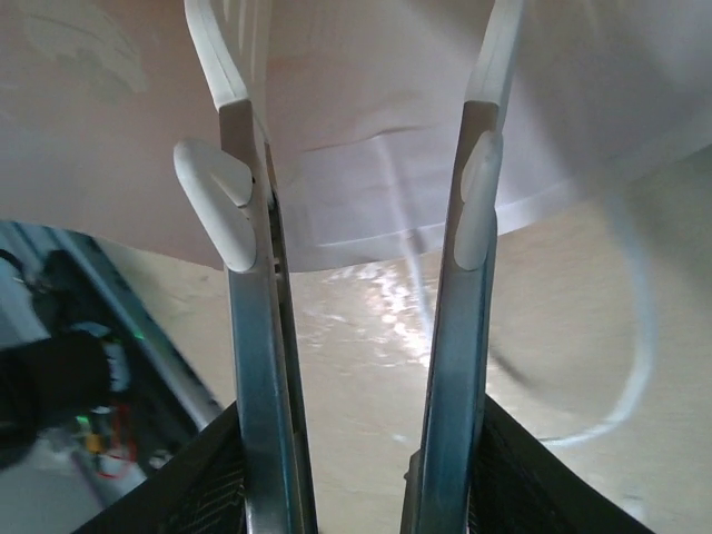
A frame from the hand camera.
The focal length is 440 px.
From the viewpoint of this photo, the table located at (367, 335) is 233 mm away.
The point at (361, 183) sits 222 mm from the camera.
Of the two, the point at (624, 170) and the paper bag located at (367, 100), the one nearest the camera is the point at (624, 170).
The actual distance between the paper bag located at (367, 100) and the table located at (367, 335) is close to 120 mm.
